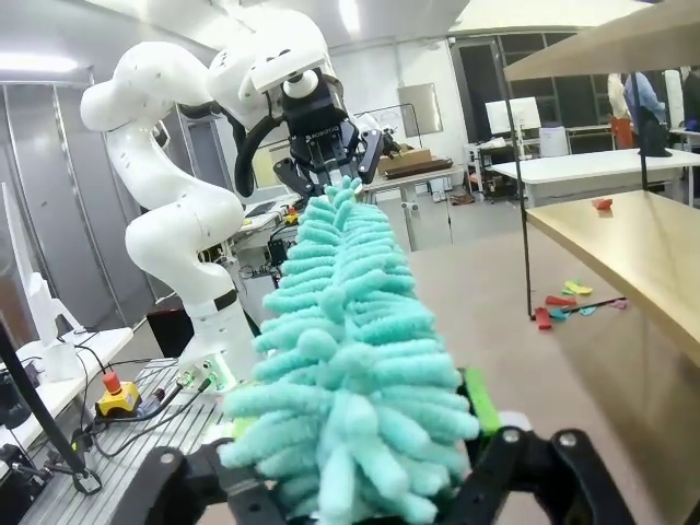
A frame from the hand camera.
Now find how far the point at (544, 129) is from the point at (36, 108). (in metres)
Somewhere around 5.872 m.
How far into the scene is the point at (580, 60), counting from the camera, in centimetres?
I'd estimate 26.8 cm.
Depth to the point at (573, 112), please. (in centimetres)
The point at (573, 112) sits about 538.4 cm away.
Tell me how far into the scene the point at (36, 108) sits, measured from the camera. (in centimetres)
Maybe 259.7 cm.
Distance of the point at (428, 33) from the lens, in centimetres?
That's 491.4 cm.
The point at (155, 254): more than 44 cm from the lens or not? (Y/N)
Y
